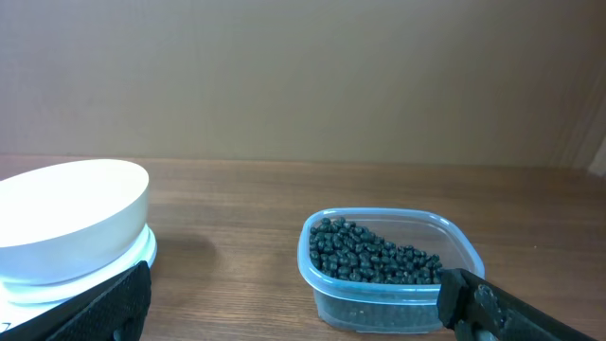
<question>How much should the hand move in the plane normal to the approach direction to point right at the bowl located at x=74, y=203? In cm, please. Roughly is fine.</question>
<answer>Left: 28 cm, down: 12 cm</answer>
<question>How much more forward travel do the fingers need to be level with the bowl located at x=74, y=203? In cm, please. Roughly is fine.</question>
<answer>About 25 cm</answer>
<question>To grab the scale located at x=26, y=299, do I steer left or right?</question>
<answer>Left</answer>
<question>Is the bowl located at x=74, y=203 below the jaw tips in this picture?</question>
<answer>No</answer>
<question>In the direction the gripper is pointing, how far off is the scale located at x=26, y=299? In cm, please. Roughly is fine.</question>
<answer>About 13 cm</answer>
